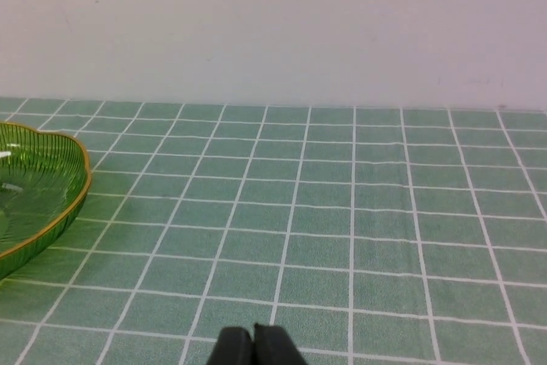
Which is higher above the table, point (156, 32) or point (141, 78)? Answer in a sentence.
Point (156, 32) is higher.
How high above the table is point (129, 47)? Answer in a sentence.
Its height is 6.1cm.
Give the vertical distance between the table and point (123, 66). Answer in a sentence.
Its height is 4.1cm.
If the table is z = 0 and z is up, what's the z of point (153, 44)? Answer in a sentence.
It's 6.5cm up.
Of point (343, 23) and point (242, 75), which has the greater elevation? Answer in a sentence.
It's point (343, 23).
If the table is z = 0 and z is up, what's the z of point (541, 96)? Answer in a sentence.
It's 1.6cm up.
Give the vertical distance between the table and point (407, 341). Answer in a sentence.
Its height is 0.0cm.
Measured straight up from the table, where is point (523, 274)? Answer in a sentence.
Its height is 0.0cm.
